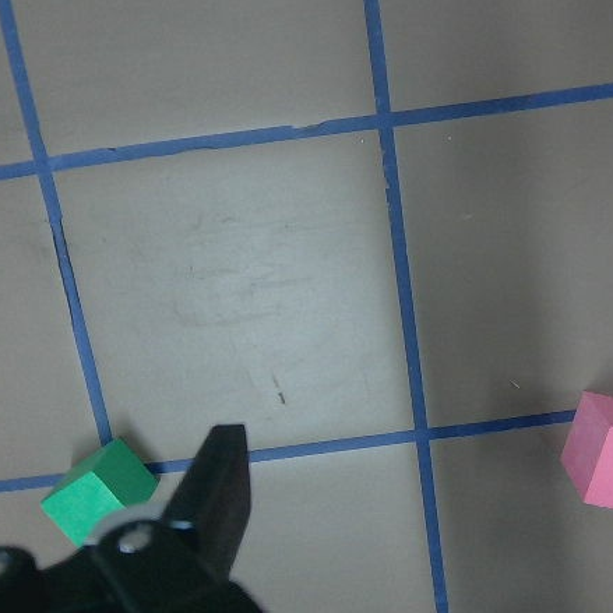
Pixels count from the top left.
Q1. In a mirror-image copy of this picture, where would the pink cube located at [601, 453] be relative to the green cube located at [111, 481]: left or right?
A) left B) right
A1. A

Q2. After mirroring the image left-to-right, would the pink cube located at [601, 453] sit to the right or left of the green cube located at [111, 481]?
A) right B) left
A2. B

